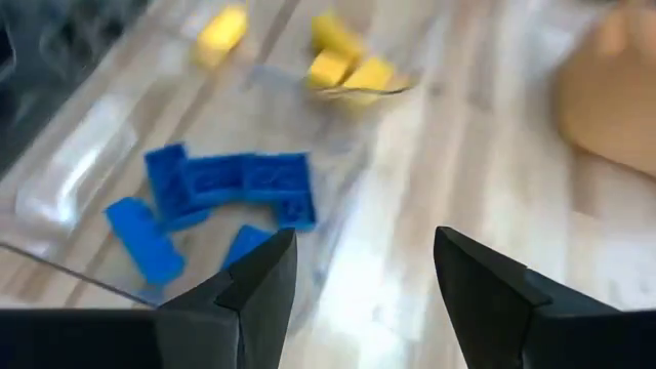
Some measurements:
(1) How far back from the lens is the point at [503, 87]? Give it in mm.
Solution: 378 millimetres.
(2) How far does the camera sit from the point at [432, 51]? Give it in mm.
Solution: 380 millimetres.
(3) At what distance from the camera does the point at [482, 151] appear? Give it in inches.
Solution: 13.4 inches.
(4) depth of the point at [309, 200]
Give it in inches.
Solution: 9.8 inches.
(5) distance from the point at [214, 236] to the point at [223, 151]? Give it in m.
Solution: 0.076 metres.
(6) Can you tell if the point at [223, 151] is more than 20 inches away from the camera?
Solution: No.
